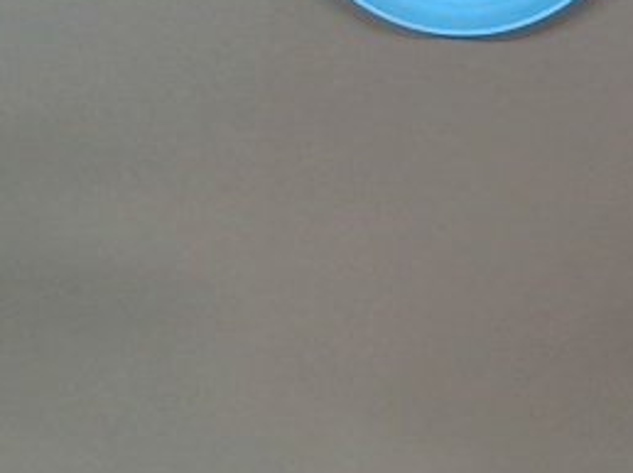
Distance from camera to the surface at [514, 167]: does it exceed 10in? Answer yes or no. yes
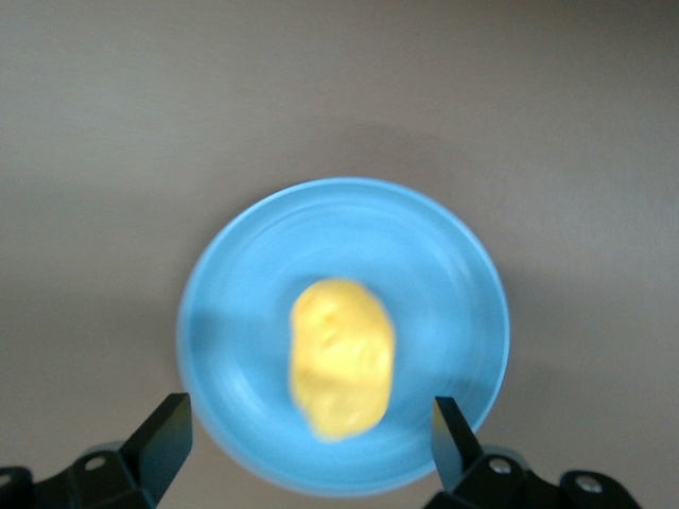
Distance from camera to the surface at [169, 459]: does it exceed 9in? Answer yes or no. no
